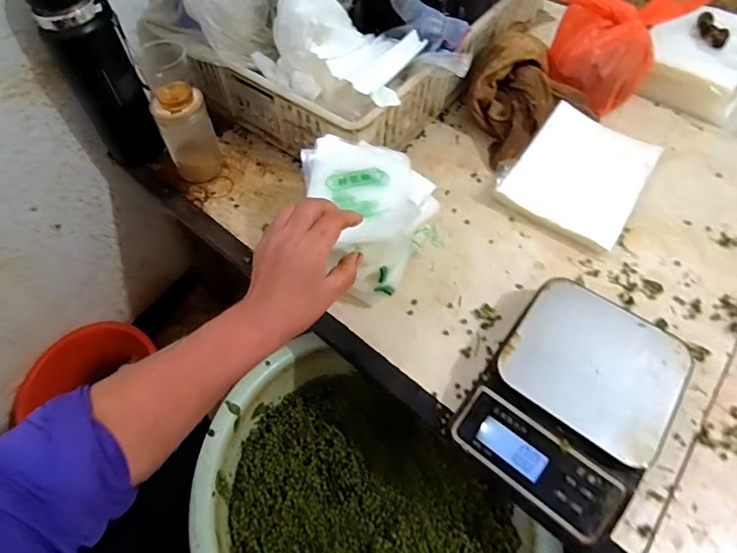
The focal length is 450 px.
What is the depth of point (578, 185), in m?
0.606
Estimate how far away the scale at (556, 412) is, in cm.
44.3
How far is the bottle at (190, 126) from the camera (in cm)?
63.8
